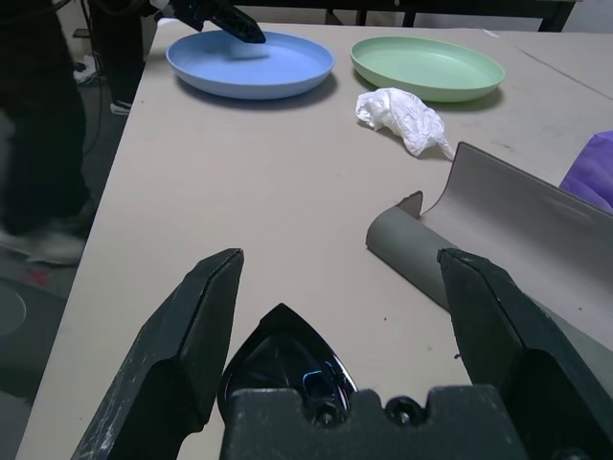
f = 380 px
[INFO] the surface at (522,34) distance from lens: 29.1 inches
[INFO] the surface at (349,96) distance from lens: 17.0 inches
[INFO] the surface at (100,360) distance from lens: 6.8 inches
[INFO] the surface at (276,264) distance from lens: 9.0 inches
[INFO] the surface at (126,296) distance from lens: 7.9 inches
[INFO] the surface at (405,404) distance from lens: 2.4 inches
